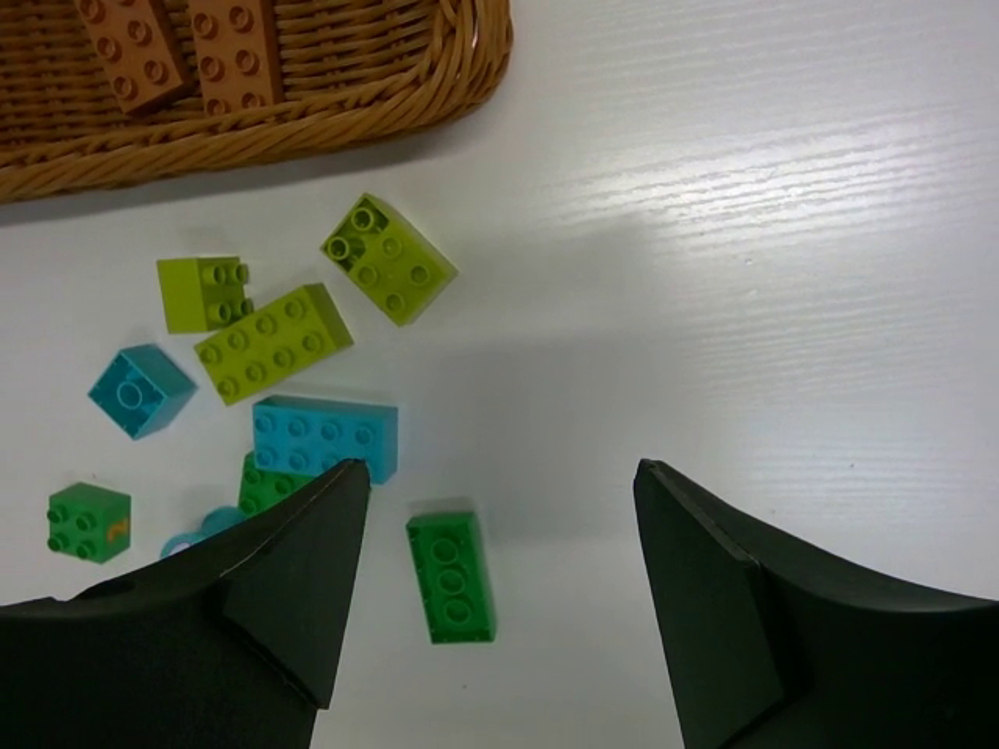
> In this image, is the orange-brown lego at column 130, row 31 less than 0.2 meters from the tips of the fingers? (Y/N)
N
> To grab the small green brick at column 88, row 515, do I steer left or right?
left
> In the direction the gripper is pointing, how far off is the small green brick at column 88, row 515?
70 millimeters
